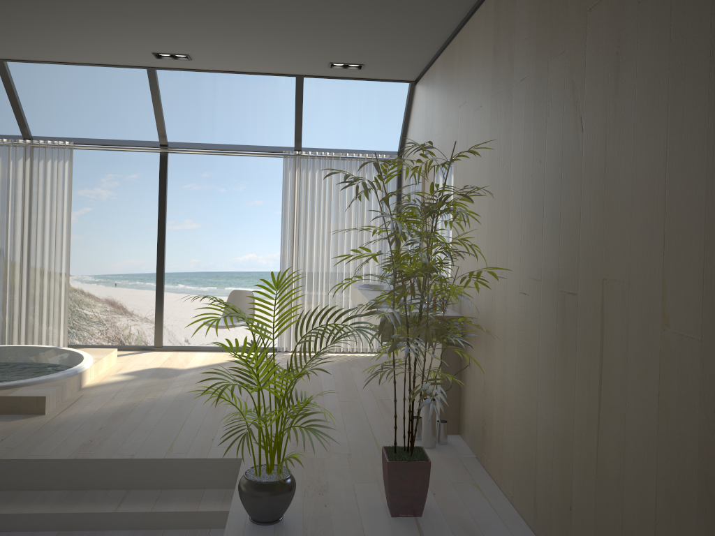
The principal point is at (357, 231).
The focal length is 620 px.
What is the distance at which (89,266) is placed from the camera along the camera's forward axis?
15.4m

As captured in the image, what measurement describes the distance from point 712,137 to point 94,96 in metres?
15.9

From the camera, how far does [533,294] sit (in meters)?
2.82

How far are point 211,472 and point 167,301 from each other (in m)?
13.4

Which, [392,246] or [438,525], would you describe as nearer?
[438,525]

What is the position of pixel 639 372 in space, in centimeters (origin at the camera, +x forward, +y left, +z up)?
(193, -88, -44)

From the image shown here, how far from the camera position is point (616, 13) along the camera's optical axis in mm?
2143

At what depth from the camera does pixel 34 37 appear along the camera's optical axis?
488cm

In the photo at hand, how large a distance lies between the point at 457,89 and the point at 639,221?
256 cm

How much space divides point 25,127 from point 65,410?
10.5 feet

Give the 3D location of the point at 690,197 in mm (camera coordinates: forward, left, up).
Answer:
(1706, -920, 91)

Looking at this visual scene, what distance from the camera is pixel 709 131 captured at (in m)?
1.64

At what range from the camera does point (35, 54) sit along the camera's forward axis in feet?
17.6

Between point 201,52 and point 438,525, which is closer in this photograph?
point 438,525

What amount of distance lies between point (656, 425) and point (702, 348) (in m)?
0.33

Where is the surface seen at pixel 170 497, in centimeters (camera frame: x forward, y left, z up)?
(335, 102, -145)

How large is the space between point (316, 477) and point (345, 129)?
1400 cm

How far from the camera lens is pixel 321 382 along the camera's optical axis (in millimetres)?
5281

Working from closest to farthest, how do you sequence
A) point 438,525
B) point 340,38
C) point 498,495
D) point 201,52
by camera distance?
point 438,525
point 498,495
point 340,38
point 201,52

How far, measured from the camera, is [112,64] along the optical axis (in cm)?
566

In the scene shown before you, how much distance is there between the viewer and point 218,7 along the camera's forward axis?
161 inches

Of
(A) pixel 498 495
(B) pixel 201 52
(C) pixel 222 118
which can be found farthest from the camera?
(C) pixel 222 118

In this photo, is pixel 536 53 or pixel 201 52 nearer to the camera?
pixel 536 53
